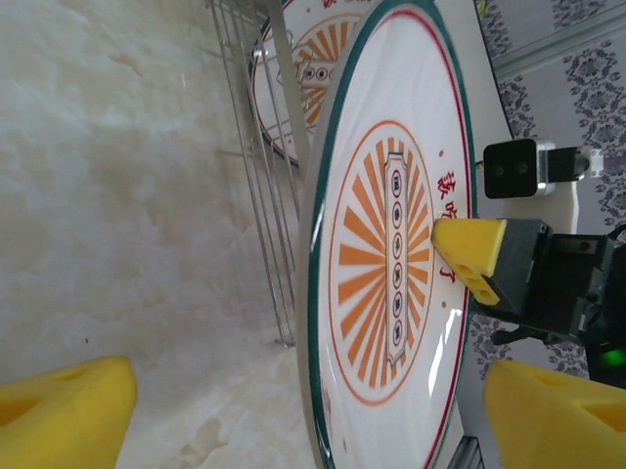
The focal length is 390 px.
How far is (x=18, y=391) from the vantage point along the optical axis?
73mm

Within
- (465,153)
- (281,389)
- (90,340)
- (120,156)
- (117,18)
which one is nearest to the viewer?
(465,153)

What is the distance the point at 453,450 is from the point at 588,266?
2.010ft

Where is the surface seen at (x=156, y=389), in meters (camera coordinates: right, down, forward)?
(-0.108, 0.109, 0.276)

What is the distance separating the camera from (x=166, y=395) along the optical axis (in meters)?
0.280

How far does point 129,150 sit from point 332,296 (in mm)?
242

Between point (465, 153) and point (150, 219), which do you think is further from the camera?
point (150, 219)

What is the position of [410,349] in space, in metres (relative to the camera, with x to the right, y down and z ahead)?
(0.053, 0.057, 0.194)

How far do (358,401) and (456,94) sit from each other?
15.6 cm

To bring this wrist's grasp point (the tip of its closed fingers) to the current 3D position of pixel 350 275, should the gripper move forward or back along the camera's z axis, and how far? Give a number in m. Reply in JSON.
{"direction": "forward", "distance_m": 0.042}

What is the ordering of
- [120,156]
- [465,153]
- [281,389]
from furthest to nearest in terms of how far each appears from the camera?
[281,389], [120,156], [465,153]

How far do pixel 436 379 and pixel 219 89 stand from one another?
1.099 ft

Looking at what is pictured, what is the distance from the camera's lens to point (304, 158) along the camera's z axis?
29.9 centimetres

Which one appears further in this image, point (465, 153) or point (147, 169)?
point (147, 169)

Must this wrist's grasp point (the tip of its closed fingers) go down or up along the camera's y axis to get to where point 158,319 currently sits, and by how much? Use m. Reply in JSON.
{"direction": "down", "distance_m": 0.028}

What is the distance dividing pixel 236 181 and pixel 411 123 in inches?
9.62

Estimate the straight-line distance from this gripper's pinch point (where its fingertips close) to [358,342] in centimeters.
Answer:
5.3

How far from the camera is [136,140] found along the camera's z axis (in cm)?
30.4

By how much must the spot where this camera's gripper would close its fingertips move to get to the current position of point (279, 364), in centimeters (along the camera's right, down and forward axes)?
(-2.8, 9.2, 28.8)

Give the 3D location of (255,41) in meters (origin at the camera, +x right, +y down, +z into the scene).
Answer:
(-0.059, -0.228, 0.445)

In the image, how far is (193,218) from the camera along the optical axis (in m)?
0.333

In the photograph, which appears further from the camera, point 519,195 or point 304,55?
point 304,55

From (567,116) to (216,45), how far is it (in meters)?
0.631

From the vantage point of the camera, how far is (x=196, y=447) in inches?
11.44

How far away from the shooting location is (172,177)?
0.325 meters

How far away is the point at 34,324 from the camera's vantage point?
0.735 feet

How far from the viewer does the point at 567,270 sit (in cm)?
23.6
